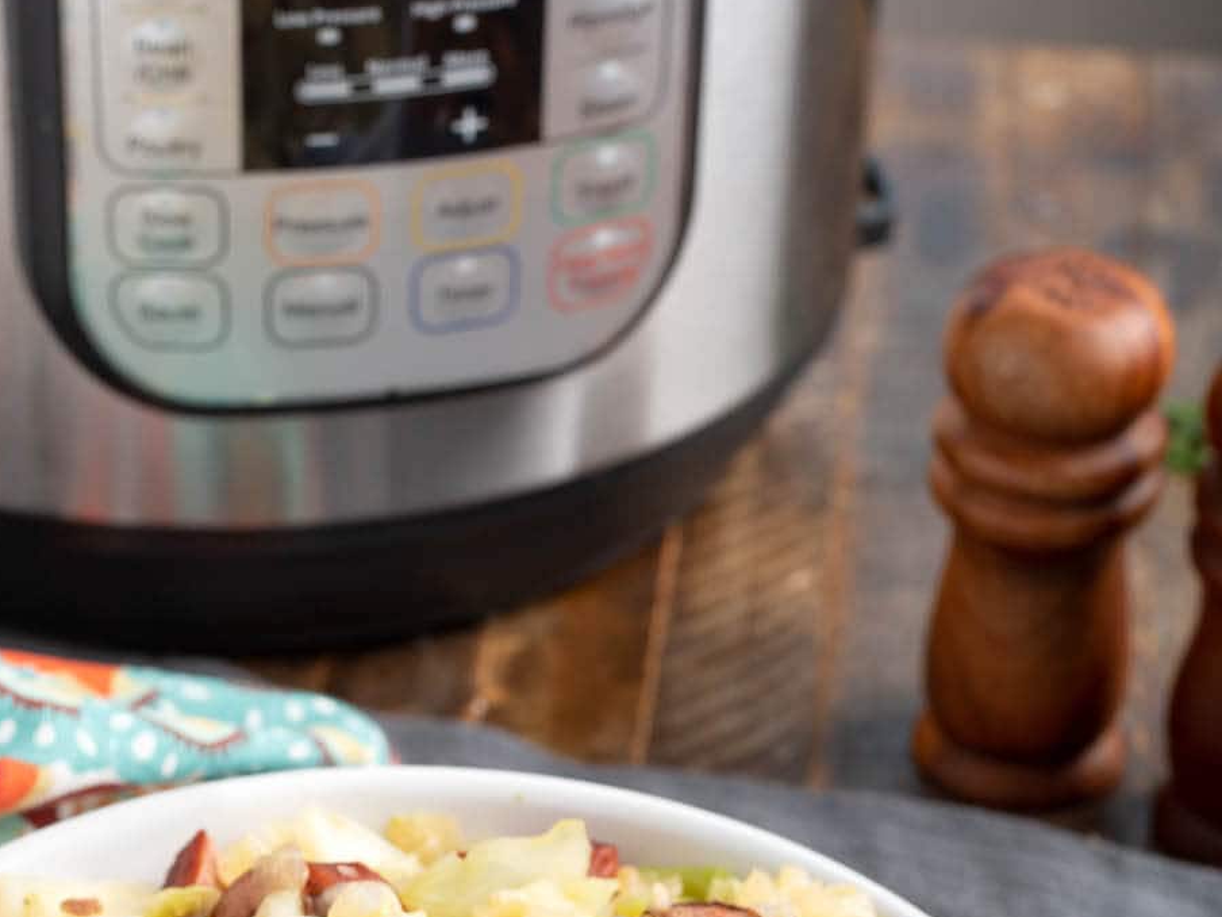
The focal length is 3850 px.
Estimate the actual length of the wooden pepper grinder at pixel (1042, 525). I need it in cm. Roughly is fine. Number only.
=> 12
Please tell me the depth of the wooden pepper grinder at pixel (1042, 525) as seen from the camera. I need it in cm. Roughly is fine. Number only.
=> 79
